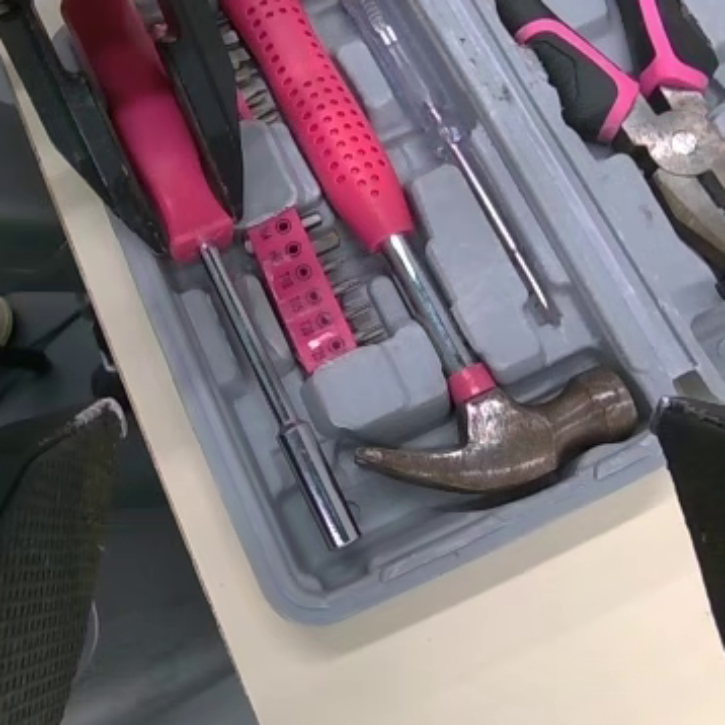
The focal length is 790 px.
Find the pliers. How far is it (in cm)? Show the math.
Location: (651, 118)
Opposite edges: (564, 118), (700, 31)
Span in the image = sqrt((700 - 564)**2 + (118 - 31)**2) = 161 px
True span ~ 5.0 cm
Depth = focal length * true span / span in the image = 790 * 5.0 / 161 = 24.5 cm
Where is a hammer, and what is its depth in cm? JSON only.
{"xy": [513, 448], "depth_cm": 21.0}
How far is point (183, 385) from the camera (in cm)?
21.9
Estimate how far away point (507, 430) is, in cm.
21.1
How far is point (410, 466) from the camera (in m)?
0.210
